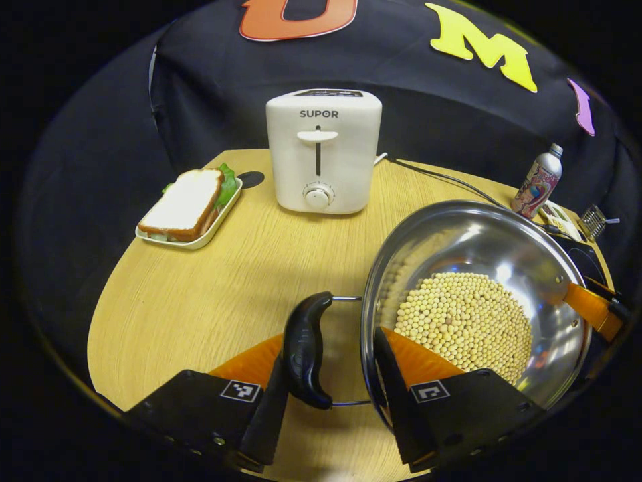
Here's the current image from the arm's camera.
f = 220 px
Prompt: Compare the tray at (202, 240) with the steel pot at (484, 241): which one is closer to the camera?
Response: The steel pot is closest.

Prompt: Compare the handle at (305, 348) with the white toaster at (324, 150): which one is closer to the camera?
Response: The handle is closest.

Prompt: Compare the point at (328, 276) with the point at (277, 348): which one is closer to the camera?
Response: The point at (277, 348) is closest.

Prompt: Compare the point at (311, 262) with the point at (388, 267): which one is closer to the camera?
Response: The point at (388, 267) is closest.

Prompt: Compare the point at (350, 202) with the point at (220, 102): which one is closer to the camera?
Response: The point at (350, 202) is closest.

